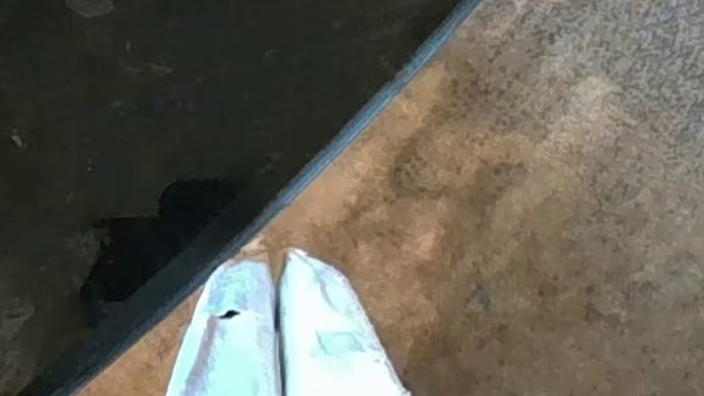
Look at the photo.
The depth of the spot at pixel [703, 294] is 60 cm.
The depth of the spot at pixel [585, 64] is 60 cm.
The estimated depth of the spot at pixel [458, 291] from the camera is 57 cm.
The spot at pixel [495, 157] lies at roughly 58 cm from the camera.
